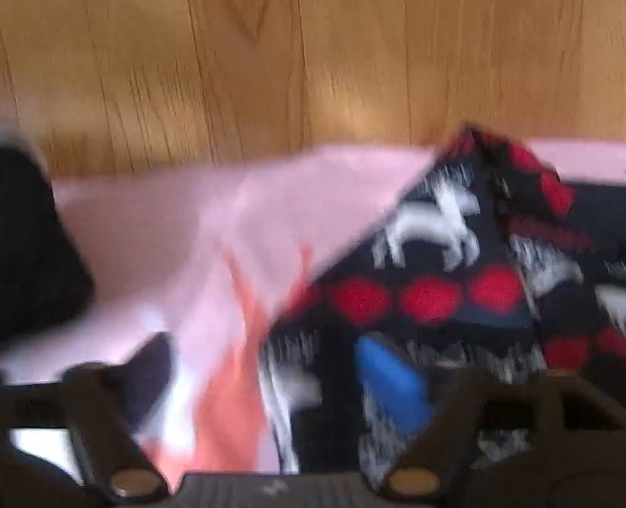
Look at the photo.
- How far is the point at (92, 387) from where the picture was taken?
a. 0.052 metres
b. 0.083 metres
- b
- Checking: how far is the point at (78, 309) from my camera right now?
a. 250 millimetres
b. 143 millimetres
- a
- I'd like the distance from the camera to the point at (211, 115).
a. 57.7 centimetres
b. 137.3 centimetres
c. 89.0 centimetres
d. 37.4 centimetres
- d
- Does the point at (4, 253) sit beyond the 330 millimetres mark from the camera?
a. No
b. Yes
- a
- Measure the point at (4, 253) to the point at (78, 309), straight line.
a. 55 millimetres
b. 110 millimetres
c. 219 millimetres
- a
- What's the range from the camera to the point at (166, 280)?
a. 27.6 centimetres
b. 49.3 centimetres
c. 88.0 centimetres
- a
